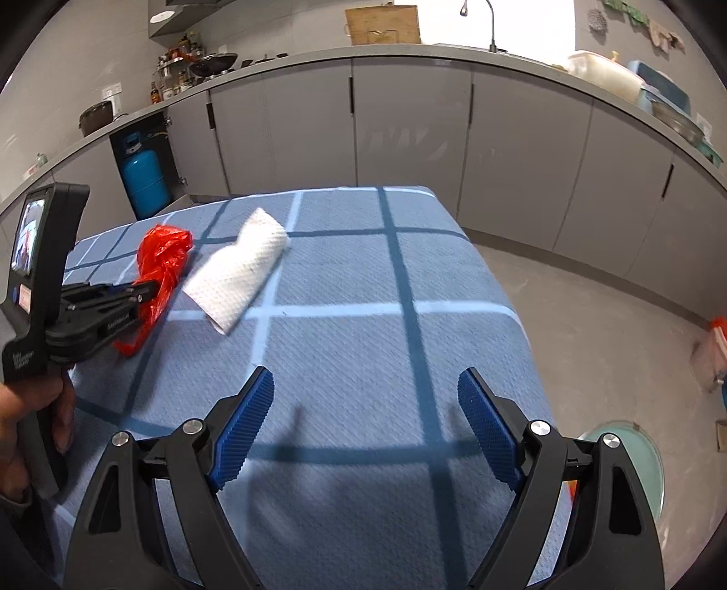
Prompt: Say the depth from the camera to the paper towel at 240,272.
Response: 19.8 cm

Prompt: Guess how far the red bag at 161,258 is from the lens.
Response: 21.0 cm

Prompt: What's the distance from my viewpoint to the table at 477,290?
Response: 21.3 cm

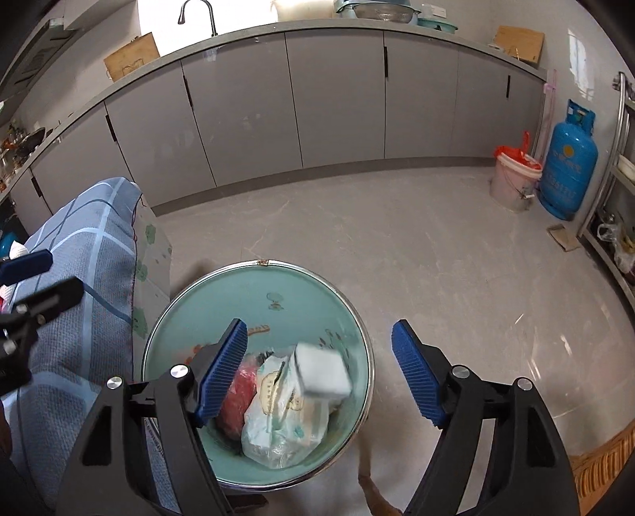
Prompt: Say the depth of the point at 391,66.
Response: 76.4 cm

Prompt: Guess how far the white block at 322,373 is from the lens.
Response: 20.8 cm

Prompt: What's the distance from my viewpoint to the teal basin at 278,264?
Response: 24.6 cm

